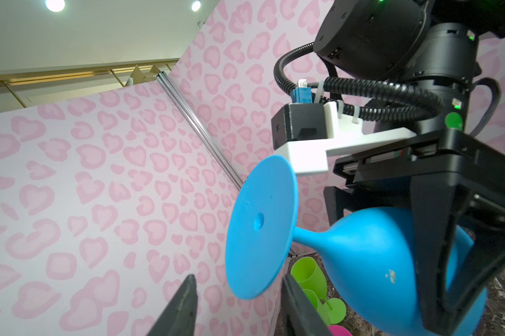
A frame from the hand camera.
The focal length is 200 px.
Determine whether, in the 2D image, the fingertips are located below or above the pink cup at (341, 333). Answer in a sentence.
The fingertips appear above the pink cup at (341, 333) in the 2D image.

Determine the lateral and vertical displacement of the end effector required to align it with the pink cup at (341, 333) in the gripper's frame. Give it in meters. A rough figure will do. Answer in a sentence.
Aligning the claw with the pink cup at (341, 333) in the tool frame takes 0.21 meters to the right and 0.36 meters down.

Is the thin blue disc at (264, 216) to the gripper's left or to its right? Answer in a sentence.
Horizontally, the thin blue disc at (264, 216) is offset from the gripper to the right.

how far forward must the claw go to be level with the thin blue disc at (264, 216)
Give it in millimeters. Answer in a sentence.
Measured along the approach axis, the fingertips are short of the thin blue disc at (264, 216) by 30 millimeters.

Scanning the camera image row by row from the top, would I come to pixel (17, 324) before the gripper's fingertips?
No.

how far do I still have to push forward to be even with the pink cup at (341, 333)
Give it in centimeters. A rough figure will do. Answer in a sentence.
Moving straight along its axis, the tool tip reaches the level of the pink cup at (341, 333) after 16 centimeters.

